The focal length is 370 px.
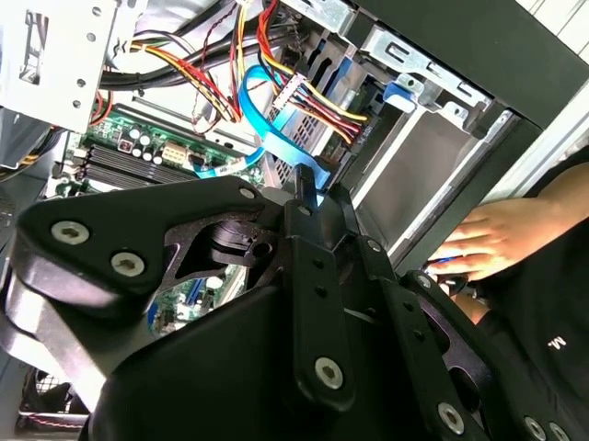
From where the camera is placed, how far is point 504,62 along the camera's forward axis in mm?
177

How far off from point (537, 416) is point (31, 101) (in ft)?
0.69

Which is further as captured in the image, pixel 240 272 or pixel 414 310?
pixel 240 272

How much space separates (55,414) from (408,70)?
37.4cm

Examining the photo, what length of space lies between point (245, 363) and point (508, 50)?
18.9 centimetres

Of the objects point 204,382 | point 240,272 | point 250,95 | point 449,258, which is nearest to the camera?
point 204,382

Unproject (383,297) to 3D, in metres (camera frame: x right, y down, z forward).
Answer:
(0.024, 0.021, 0.096)

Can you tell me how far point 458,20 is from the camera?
16.1 cm

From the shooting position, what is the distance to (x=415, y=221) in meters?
0.24

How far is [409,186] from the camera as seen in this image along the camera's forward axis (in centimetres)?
28.8

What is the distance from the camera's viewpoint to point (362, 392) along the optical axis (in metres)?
0.07

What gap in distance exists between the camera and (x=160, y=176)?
342mm

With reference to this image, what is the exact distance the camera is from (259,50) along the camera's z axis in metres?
0.18

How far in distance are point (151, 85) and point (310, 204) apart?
0.20 m

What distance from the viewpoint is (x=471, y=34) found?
166 millimetres

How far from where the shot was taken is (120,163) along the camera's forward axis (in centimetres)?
32.6

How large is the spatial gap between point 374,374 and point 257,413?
1.17 inches

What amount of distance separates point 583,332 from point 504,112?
17.29 inches

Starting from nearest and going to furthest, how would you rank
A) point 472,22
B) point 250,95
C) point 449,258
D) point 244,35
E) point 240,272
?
point 472,22, point 244,35, point 250,95, point 240,272, point 449,258

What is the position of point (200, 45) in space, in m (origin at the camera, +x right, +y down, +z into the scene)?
(-0.076, -0.141, 0.295)

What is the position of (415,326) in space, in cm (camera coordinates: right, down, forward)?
(3.0, 2.6, 8.8)

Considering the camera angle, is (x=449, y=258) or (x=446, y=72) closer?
(x=446, y=72)

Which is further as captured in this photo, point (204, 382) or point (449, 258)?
point (449, 258)
